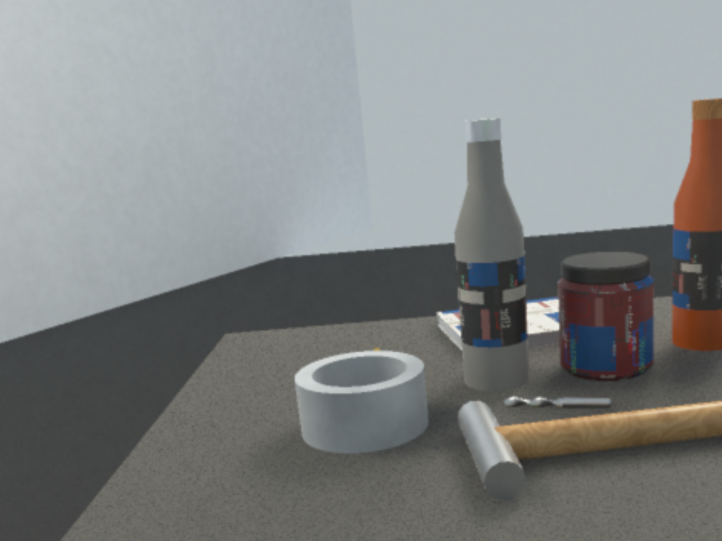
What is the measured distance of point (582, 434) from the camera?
52.0 cm

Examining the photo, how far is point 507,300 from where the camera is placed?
659mm

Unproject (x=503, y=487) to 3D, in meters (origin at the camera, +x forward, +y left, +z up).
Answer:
(0.478, -0.090, -0.138)

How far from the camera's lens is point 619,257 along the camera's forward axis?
685 millimetres

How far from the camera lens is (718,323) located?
2.337ft

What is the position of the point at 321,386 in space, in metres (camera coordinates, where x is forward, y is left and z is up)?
(0.588, 0.029, -0.088)

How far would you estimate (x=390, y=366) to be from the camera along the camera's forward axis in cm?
64.5

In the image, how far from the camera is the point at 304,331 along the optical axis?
94.1 centimetres

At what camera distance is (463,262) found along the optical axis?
2.186 ft

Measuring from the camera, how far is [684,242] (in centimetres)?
71.5

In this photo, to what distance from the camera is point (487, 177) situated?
0.653 metres

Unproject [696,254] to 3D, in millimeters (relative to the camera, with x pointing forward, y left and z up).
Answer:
(707, -312, 15)
